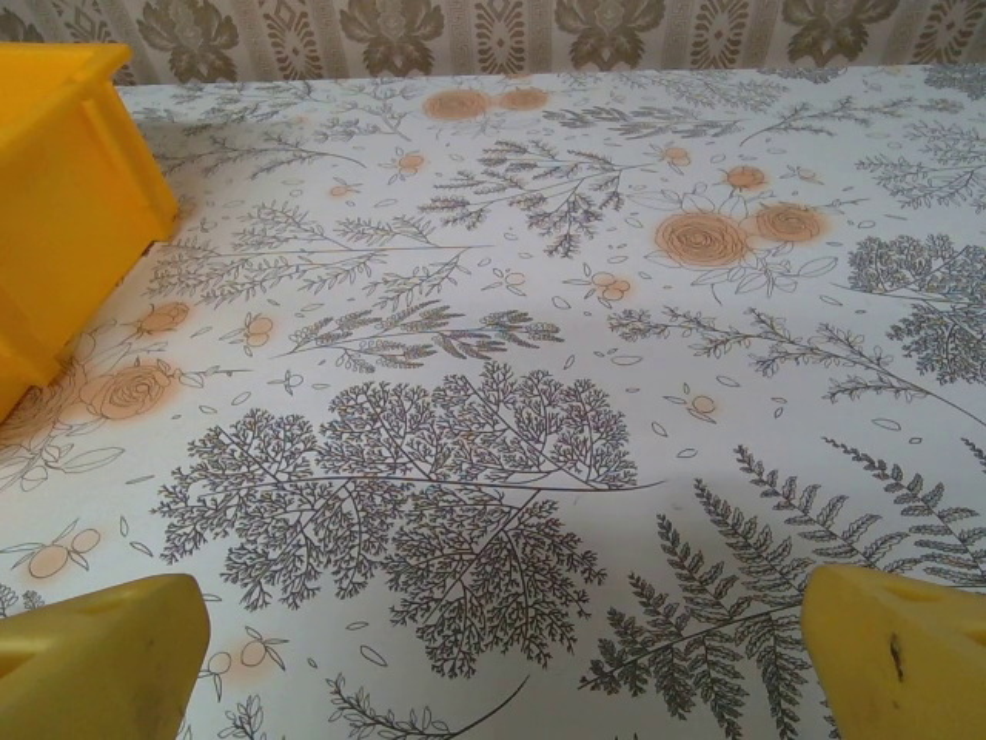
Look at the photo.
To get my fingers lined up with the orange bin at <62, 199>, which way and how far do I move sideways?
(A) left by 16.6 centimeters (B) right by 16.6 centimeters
(A) left by 16.6 centimeters
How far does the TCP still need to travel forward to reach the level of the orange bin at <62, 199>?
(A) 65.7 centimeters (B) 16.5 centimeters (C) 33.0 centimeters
(B) 16.5 centimeters
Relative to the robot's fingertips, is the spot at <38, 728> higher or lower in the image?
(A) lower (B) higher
(A) lower
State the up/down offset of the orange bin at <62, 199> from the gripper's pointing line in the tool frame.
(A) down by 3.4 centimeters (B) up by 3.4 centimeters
(B) up by 3.4 centimeters
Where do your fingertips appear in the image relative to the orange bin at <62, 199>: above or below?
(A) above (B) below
(B) below
